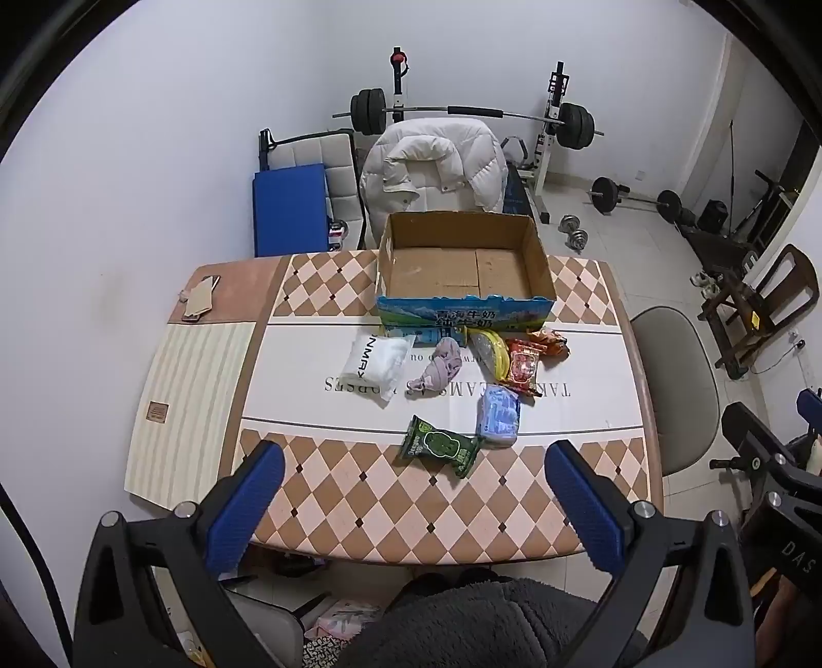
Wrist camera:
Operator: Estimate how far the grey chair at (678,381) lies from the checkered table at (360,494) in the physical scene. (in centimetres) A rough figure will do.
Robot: Best guess: 65 cm.
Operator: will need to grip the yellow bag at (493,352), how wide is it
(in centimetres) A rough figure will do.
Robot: About 6 cm, judging by the image.
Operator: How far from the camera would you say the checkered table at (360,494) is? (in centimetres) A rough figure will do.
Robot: That's 47 cm.
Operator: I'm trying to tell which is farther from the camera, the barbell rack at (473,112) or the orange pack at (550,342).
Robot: The barbell rack lies farther out.
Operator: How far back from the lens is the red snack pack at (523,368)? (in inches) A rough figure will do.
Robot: Around 21 in.
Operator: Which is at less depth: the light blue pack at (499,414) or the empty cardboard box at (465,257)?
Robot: The light blue pack is closer to the camera.
